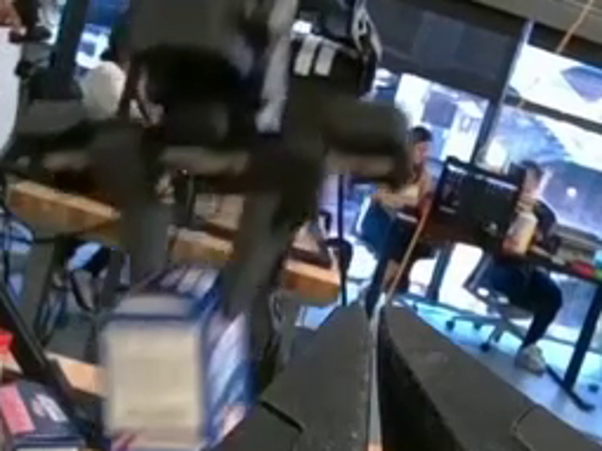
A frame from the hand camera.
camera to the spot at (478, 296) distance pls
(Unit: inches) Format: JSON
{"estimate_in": 190.9}
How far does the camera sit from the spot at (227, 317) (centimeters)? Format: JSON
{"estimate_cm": 31.9}
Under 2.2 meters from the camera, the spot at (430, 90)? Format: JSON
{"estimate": false}
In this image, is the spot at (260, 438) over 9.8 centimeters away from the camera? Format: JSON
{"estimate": false}
